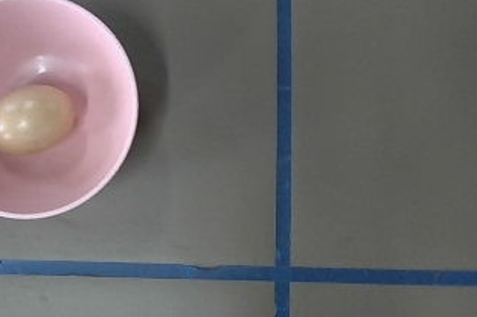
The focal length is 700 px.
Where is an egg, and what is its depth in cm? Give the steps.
Pixel: (32, 116)
Endpoints: (19, 88), (39, 150)
Apparent span = sqrt((39 - 19)^2 + (150 - 88)^2) = 65 px
Physical span ≈ 4.2 cm
Distance from the camera = focal length * physical span / apparent span = 700 * 4.2 / 65 = 45.2 cm
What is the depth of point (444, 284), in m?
0.455
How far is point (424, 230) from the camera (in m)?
0.457
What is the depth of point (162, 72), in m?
0.472
